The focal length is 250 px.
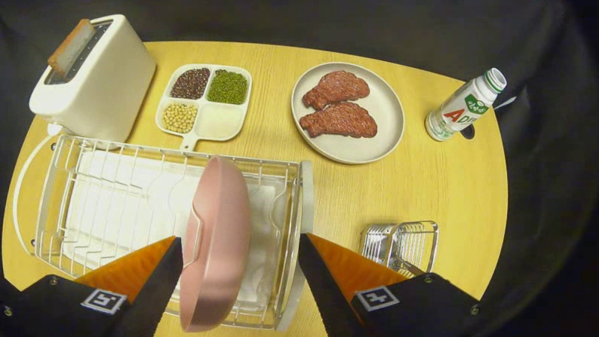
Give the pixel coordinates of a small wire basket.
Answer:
(402,245)

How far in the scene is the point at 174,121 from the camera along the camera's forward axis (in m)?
0.361

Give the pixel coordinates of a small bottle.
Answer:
(465, 105)

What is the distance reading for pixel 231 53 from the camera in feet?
1.447

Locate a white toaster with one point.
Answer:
(95, 79)

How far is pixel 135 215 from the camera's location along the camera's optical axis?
307 mm

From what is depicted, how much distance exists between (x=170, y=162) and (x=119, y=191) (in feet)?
0.343

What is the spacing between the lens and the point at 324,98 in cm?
40.5

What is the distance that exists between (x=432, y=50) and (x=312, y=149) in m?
0.399

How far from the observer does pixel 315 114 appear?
39.4cm

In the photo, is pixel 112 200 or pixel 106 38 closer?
pixel 106 38

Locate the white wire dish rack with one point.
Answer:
(106,203)

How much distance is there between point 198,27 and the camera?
0.414 m

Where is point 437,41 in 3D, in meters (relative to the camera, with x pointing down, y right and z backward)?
(-0.297, 0.329, -0.415)

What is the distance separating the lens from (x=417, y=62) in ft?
1.628

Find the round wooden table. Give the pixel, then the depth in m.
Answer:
[431, 185], 0.410 m

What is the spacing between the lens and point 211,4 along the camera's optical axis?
1.164 feet

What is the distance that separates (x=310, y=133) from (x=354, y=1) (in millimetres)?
302

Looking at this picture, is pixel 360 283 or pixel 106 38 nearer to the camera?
pixel 360 283

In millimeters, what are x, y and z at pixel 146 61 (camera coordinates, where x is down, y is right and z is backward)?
(-225, -273, -349)

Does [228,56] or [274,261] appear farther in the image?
[228,56]

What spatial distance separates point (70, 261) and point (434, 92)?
2.704 ft

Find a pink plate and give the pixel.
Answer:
(216,241)
